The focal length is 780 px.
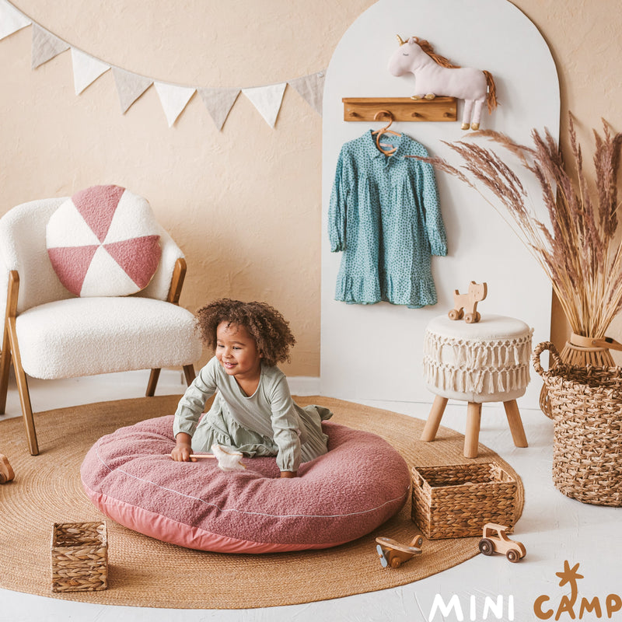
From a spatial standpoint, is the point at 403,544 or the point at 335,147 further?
the point at 335,147

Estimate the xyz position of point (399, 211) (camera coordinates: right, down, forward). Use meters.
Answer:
(0.34, -0.38, 3.04)

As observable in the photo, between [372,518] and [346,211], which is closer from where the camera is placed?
[372,518]

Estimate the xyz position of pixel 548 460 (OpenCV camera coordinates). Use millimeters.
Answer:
(782, 493, 2584)

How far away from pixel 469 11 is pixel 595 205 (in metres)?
0.87

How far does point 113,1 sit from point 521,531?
2.53 meters

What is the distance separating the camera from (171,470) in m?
2.02

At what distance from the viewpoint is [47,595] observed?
1.76 meters

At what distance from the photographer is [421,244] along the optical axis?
307 centimetres

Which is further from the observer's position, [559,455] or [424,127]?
[424,127]

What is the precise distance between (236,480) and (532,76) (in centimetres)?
190

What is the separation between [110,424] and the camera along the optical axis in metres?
2.89

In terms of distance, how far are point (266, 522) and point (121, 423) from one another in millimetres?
1176

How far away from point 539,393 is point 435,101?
1.21 m

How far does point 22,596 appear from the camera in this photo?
1.76 metres

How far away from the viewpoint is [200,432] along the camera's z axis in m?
2.34

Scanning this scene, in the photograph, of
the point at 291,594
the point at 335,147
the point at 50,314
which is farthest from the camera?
the point at 335,147

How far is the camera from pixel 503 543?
193 cm

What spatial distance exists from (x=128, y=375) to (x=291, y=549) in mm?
1733

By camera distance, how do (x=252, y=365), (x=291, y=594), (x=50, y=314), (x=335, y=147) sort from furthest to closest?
(x=335, y=147)
(x=50, y=314)
(x=252, y=365)
(x=291, y=594)

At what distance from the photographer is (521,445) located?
8.86ft

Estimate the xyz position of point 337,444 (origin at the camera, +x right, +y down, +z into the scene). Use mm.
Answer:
(78, 401, 2361)

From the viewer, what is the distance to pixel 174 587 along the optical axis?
1.80m
